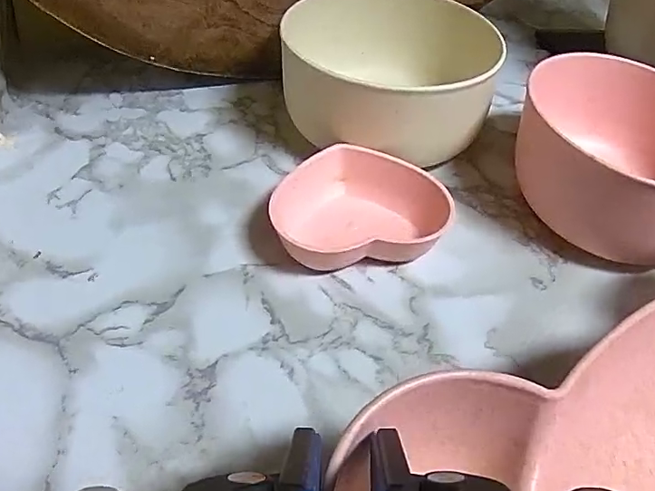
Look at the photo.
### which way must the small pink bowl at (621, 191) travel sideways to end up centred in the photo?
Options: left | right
left

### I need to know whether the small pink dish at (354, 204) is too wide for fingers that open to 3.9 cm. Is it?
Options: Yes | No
Yes

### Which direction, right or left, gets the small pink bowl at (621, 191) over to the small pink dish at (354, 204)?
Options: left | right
left

